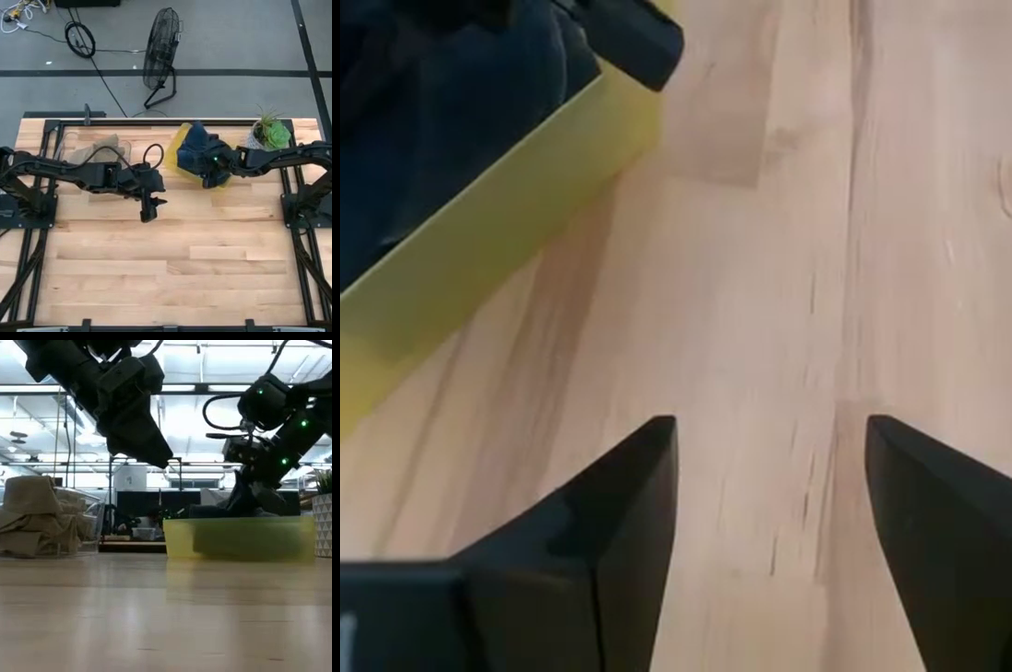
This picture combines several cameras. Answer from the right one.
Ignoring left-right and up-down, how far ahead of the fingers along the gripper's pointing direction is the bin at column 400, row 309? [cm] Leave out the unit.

11.2

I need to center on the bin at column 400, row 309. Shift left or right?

left

